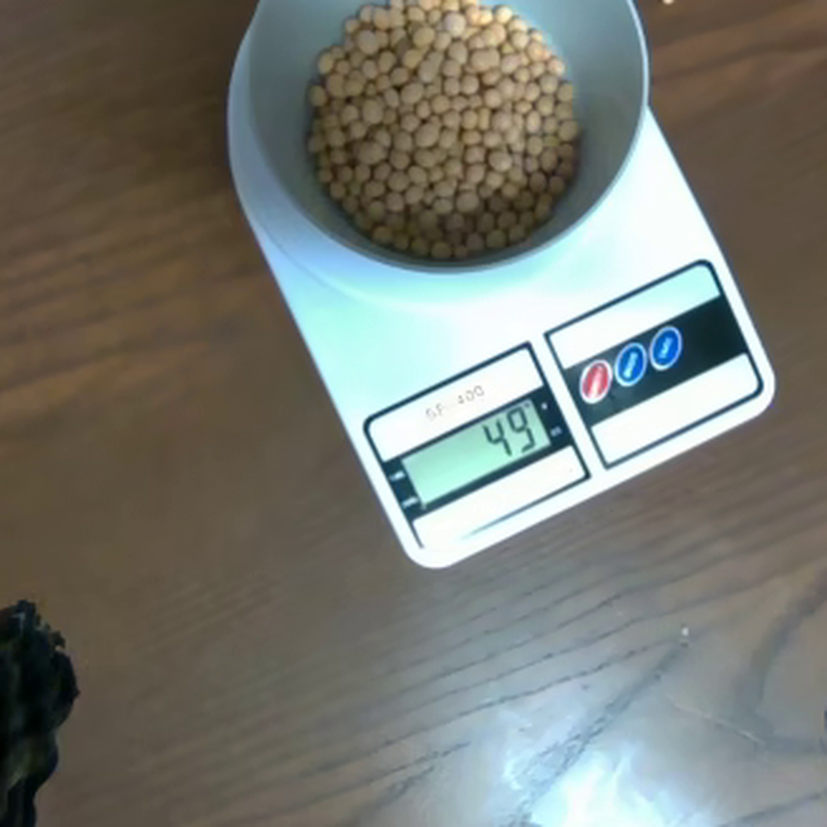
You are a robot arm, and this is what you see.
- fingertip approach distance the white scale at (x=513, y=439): 0.188 m
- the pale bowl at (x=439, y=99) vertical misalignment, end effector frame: Up by 0.036 m
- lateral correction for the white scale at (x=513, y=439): Right
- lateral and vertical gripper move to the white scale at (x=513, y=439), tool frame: Right by 0.021 m and down by 0.079 m
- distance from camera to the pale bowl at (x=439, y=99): 0.267 m
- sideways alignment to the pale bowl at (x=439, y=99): Left by 0.005 m
